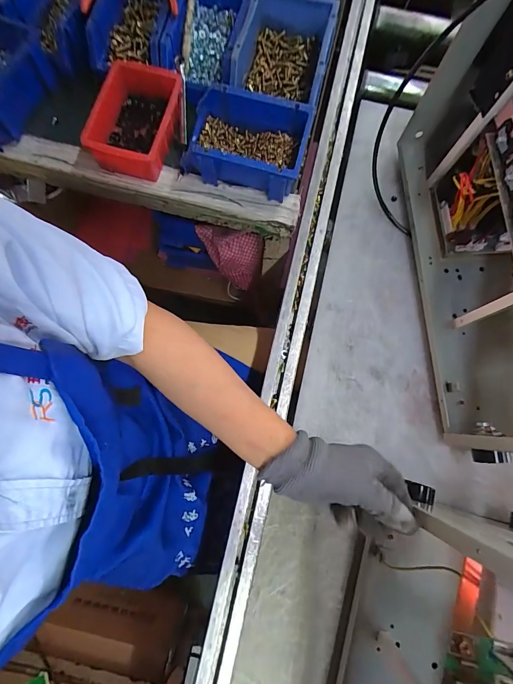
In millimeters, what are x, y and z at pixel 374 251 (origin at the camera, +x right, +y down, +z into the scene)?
(174, -133, 525)

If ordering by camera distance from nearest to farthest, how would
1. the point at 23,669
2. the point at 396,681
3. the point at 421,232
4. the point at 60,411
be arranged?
1. the point at 60,411
2. the point at 396,681
3. the point at 421,232
4. the point at 23,669

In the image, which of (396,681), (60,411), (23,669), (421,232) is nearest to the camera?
(60,411)

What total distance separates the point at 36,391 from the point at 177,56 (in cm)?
50.3

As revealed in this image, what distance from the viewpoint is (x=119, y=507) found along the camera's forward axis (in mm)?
457

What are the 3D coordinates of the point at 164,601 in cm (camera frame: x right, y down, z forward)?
(-26.0, 73.5, 101.4)

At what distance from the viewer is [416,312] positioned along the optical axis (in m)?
0.516

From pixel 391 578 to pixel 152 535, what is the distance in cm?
31.4

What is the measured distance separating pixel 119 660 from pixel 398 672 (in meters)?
0.692

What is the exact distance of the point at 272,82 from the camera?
1.761 feet

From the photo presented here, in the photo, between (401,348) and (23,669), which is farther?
(23,669)

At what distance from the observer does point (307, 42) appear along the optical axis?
53.6 cm

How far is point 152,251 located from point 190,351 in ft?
1.813

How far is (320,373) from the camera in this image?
49.3 centimetres

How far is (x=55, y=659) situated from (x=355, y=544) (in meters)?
0.752

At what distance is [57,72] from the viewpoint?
540mm

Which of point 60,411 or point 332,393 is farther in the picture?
point 332,393

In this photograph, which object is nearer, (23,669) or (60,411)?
(60,411)

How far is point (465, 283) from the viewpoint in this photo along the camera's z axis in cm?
50.1

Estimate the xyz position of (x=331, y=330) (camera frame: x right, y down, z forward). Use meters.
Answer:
(0.106, -0.017, 0.506)

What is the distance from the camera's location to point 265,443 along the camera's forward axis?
32.3 cm

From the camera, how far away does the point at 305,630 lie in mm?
424

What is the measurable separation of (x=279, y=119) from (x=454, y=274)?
324 mm
